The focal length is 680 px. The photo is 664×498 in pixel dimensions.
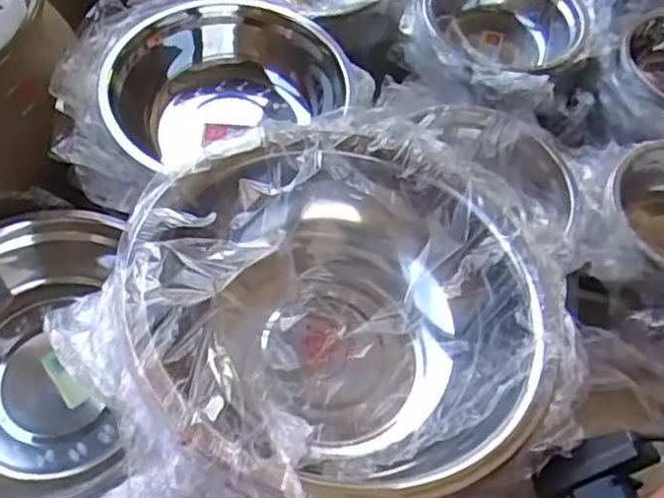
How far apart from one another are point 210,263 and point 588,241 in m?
0.40

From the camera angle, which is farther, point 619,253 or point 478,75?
point 478,75

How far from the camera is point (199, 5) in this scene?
2.314 ft

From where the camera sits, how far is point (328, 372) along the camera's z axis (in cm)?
51.3

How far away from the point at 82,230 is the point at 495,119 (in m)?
0.45

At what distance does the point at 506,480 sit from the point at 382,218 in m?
0.20

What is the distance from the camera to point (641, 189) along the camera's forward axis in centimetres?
74.3

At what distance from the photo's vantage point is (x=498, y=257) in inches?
19.36

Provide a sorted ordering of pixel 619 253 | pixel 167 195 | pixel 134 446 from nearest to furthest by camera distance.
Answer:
1. pixel 134 446
2. pixel 167 195
3. pixel 619 253

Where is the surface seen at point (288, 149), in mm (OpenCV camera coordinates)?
(-32, -73, 491)

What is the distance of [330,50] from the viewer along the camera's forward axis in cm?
70.0

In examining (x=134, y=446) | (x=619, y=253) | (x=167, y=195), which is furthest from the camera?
(x=619, y=253)

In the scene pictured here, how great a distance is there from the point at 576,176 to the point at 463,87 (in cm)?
15.6

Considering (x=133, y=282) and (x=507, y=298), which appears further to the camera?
(x=507, y=298)

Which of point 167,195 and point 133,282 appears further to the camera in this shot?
point 167,195

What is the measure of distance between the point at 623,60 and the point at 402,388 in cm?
51.0

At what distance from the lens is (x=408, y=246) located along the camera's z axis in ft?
1.69

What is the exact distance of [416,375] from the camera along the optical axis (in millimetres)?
495

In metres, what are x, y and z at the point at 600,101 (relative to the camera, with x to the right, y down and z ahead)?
(0.313, -0.173, 0.801)

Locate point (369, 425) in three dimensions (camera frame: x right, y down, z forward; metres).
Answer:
(0.026, 0.122, 0.486)

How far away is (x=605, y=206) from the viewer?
2.244 feet

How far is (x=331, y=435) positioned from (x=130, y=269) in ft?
0.59

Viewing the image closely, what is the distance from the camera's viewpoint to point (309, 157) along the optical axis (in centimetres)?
48.9
